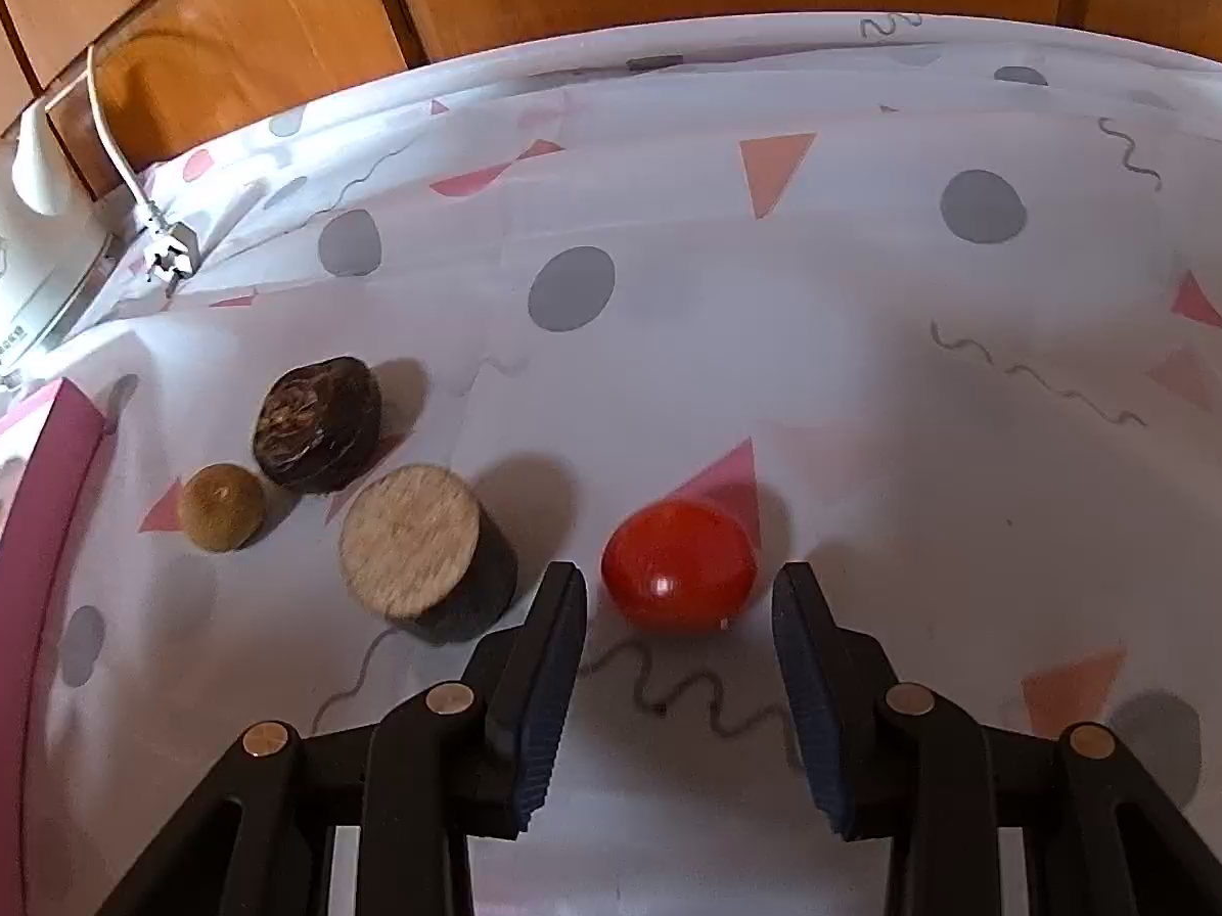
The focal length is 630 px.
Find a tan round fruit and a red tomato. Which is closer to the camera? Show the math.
Tan round fruit: pixel (222, 502), depth: about 14.0 cm
Red tomato: pixel (677, 566), depth: about 11.4 cm
Depths: 11.4 < 14.0
Closer to the camera: red tomato
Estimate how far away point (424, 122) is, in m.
0.289
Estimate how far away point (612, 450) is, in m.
0.158
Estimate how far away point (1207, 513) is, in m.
0.117
